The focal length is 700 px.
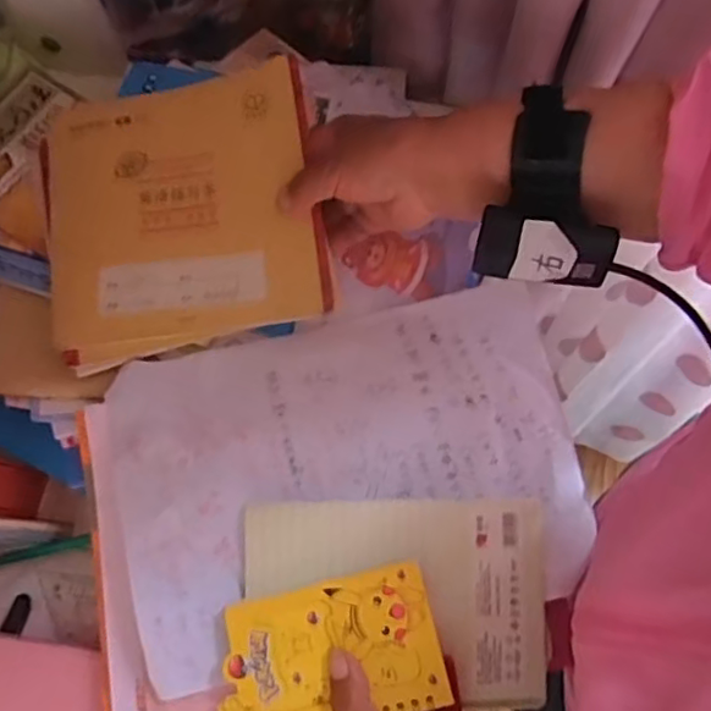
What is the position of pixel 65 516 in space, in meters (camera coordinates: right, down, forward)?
(-0.222, 0.123, 0.524)

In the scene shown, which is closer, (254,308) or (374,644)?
(374,644)

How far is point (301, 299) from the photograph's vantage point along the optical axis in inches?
17.72

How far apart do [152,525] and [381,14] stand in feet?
1.464

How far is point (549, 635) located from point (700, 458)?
210 mm

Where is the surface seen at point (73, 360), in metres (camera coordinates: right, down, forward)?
(-0.185, 0.004, 0.454)

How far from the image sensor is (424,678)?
402 mm

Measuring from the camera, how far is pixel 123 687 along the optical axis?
1.388ft

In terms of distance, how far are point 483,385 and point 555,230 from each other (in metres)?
0.137

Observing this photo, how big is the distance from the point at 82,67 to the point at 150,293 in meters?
0.284

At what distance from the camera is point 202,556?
1.412 feet

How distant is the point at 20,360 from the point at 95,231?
0.102 m

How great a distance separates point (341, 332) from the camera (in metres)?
0.478

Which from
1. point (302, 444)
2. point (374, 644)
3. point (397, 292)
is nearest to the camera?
point (374, 644)

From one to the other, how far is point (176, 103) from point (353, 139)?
0.150m

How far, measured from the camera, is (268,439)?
0.447 m

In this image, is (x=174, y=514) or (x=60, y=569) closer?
(x=174, y=514)

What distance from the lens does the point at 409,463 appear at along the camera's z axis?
0.454 meters

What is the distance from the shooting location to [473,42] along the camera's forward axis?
51.7 cm

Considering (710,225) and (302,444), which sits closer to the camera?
(710,225)

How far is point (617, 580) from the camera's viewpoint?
1.050ft

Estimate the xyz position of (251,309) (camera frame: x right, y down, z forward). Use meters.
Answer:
(-0.068, -0.030, 0.452)

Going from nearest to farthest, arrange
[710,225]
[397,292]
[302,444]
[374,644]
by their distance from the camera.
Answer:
[710,225]
[374,644]
[302,444]
[397,292]
